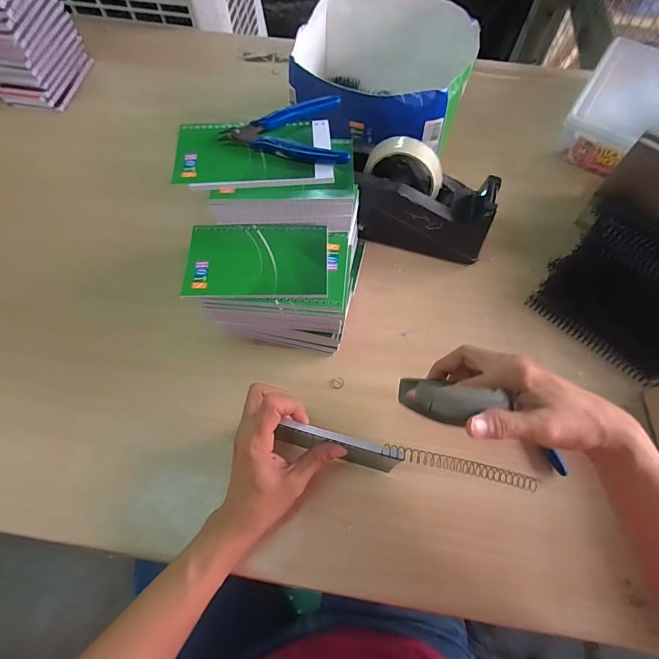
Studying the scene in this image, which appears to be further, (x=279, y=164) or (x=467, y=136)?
(x=467, y=136)

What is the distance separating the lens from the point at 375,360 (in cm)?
44.8

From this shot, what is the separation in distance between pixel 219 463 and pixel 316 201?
0.907 ft

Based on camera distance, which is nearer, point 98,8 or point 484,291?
point 484,291

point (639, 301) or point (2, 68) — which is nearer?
point (639, 301)

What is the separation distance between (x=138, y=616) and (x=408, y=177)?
48.3cm

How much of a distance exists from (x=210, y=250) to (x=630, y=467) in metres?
0.37

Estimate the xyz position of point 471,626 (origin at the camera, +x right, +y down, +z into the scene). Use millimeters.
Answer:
(333, 698, 917)

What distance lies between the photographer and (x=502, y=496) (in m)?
0.39

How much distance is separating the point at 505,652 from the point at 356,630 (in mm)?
693

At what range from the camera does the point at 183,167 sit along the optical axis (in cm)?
36.2

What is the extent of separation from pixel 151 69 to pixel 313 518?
80.5 cm

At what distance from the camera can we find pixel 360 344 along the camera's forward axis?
0.46 m

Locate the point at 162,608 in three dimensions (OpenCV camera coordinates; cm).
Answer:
(-12.7, 21.2, 29.7)

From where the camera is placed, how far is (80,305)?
2.011 feet

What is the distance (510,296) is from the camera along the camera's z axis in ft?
1.59

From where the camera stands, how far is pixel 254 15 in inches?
37.69

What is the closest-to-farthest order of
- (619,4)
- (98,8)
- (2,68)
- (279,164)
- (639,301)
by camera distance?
(279,164) < (639,301) < (2,68) < (98,8) < (619,4)

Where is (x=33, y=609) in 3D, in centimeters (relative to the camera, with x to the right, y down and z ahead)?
(-100.0, 94.8, 132.3)

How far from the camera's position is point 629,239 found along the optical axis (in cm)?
44.2

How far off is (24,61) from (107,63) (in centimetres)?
15.6

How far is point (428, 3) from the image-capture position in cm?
53.8

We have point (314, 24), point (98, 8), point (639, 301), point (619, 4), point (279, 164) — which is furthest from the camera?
point (619, 4)
